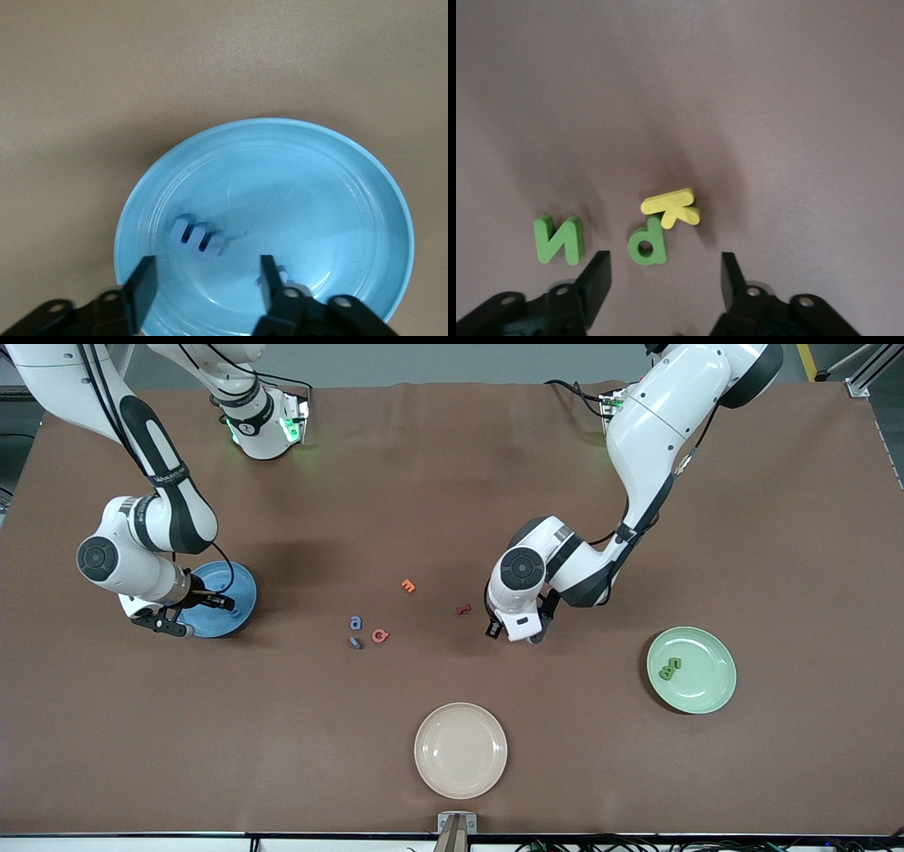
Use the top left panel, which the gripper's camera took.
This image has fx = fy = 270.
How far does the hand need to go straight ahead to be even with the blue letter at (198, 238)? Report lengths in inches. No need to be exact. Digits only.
1

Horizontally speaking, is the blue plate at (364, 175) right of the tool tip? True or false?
true

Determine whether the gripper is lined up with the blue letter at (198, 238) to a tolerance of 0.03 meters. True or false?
true

